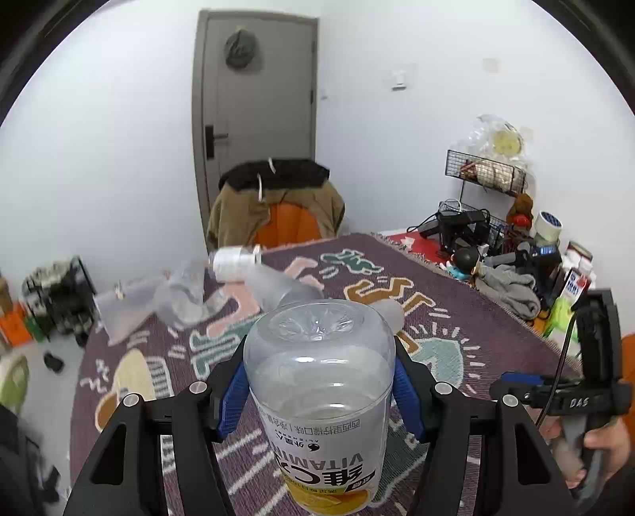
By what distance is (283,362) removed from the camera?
0.234 ft

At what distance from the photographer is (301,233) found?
3.596 feet

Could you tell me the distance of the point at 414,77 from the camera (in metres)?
0.76

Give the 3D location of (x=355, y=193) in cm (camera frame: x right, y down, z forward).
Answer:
(21.6, -49.9, 140.7)

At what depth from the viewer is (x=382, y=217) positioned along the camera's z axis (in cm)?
126.9

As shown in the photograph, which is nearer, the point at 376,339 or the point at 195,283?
the point at 376,339

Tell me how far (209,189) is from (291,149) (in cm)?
64.6

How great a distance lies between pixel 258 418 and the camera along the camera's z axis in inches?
9.43

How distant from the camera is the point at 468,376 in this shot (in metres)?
0.28

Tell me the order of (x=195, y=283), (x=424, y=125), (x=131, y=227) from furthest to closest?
(x=131, y=227)
(x=424, y=125)
(x=195, y=283)

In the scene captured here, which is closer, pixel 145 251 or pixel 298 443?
pixel 298 443

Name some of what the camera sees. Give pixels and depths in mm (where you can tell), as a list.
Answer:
- clear plastic vitamin bottle (322, 397)
- white-capped jar (234, 260): 434 mm
- jacket (278, 199): 1035 mm
- clear cup (179, 298)

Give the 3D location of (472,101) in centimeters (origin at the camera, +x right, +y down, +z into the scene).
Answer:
(56.4, -64.4, 59.4)

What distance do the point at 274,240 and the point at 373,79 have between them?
1009 millimetres

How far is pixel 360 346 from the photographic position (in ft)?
0.24

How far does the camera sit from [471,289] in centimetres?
43.2

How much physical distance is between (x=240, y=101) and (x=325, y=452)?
1.74 metres

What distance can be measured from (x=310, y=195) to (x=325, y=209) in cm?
8.9
